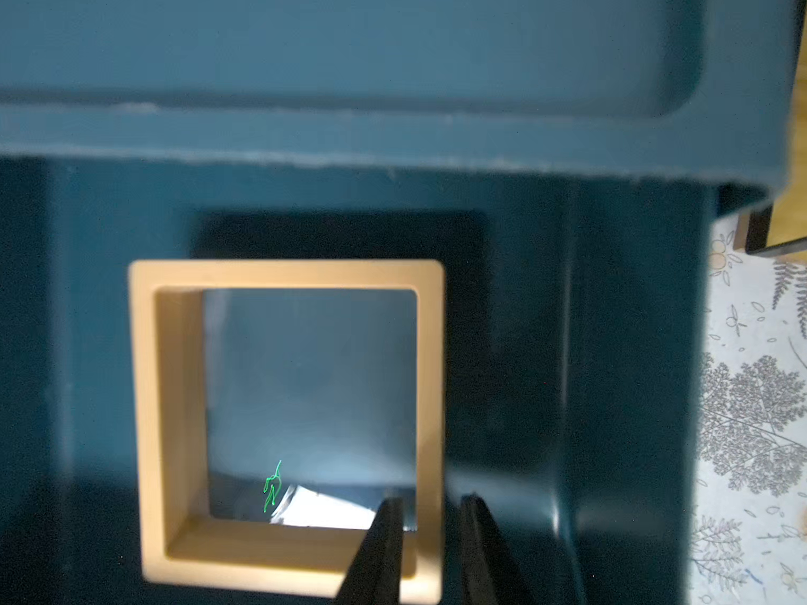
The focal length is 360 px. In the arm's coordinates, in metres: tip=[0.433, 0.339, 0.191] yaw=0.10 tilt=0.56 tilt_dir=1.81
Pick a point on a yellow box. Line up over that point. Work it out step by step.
Yellow box: pixel (197, 549)
Where the gripper would land: (433, 516)
Offset right in the picture ≈ -0.068 m
Offset up in the picture ≈ -0.013 m
Picture right, in the arm's axes = (cos(yaw), sin(yaw)) = (cos(0.10), sin(0.10)) = (0.995, 0.100)
Picture up, in the arm's axes = (-sin(yaw), cos(yaw)) = (-0.100, 0.995)
Move = offset right × picture right + offset up × picture up = -0.068 × (0.995, 0.100) + (-0.013) × (-0.100, 0.995) = (-0.066, -0.020) m
Target = tip + move = (0.433, 0.339) + (-0.066, -0.020) = (0.367, 0.319) m
Length of the move = √((-0.066)² + (-0.020)²) = 0.069 m
Lined up to begin with (within 0.02 m)? 0.069 ≥ 0.02, so no
